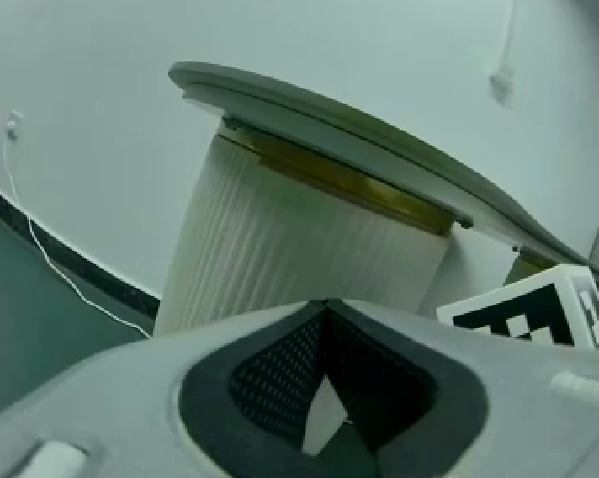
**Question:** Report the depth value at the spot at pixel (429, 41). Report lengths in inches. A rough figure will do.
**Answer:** 24 in

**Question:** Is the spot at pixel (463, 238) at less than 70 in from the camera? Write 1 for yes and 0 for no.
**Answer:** 1

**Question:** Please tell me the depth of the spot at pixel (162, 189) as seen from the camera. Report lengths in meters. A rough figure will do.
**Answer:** 0.77 m

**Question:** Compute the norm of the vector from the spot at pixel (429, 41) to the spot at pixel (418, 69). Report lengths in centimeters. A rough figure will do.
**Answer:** 13 cm

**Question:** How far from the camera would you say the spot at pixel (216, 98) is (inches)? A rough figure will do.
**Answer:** 7 in

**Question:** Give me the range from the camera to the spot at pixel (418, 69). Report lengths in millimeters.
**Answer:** 652 mm

